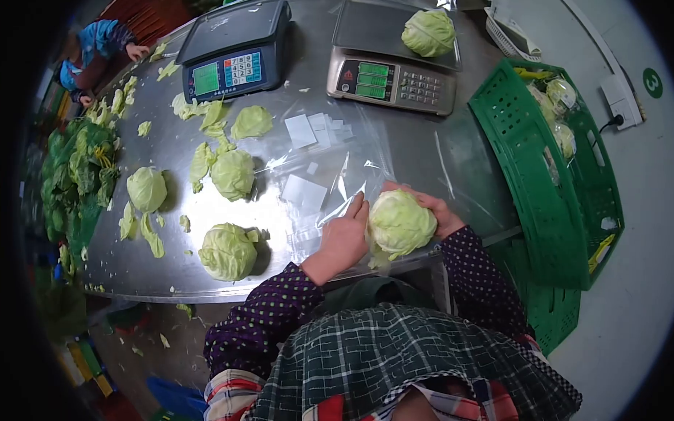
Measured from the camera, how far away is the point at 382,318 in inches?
9.62

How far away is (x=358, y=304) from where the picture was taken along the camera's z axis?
356 mm

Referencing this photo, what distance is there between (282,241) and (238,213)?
0.456 feet

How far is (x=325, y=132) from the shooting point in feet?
1.716

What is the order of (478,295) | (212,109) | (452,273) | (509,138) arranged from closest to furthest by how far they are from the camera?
(478,295) → (452,273) → (509,138) → (212,109)

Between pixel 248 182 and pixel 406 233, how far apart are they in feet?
1.137

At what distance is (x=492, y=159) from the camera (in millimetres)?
533

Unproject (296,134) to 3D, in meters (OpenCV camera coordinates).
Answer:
(-0.099, -0.182, 0.514)

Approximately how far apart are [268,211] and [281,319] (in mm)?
311

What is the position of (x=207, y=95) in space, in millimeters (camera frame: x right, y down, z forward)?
(-392, -332, 515)

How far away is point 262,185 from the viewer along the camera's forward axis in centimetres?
50.3

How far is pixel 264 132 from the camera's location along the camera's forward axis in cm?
52.6

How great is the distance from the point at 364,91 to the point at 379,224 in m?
0.357

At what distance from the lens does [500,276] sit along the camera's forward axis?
305 mm

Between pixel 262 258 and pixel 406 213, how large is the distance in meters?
0.363

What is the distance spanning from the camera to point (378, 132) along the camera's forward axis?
525 mm

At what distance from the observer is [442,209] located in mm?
349

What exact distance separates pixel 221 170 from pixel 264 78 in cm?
28.6

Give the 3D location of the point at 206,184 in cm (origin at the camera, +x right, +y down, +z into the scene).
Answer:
(-35.7, -6.7, 53.2)

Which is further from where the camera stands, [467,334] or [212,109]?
[212,109]

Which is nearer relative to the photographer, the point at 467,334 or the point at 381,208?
the point at 467,334

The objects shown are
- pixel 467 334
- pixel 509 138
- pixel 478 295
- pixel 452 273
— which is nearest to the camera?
pixel 467 334

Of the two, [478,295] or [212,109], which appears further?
[212,109]
